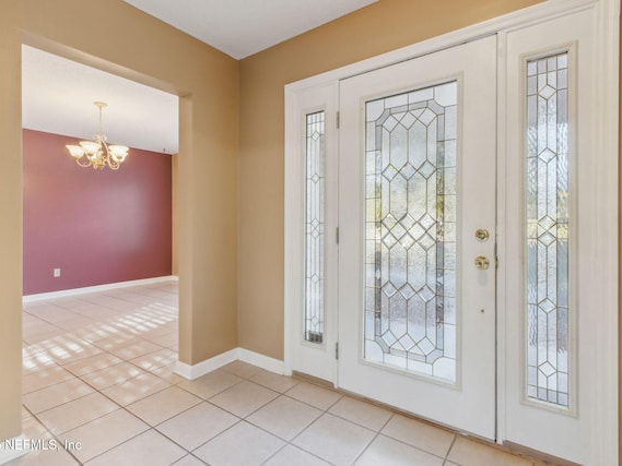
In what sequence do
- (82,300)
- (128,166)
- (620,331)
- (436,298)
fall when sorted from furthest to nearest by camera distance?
(128,166) → (82,300) → (436,298) → (620,331)

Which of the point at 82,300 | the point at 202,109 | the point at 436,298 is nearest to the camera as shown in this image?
the point at 436,298

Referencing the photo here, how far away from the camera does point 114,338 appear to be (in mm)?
3349

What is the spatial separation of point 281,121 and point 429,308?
1730 mm

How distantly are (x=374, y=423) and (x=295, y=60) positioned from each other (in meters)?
2.57

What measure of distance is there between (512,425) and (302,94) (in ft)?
8.02

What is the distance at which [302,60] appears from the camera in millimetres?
2427

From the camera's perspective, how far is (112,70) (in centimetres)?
208

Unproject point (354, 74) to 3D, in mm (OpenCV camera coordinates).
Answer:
(293, -1067, 2167)

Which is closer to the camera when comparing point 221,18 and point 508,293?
point 508,293

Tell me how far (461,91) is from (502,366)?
4.91ft

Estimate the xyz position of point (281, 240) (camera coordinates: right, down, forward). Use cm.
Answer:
(-23, 6, 255)

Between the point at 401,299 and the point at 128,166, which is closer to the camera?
the point at 401,299

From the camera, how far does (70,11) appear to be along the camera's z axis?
1.81 metres

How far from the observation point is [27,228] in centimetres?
491

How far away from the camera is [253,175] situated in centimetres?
272

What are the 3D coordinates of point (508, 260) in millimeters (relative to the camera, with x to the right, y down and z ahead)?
(1027, 142, 1675)

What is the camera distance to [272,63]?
2.59m

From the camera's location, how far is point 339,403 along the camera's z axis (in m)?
2.14

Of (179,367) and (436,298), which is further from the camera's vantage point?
(179,367)

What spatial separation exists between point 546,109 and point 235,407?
2.45 meters

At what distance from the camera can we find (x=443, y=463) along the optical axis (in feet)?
5.24

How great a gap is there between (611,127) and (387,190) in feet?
3.51
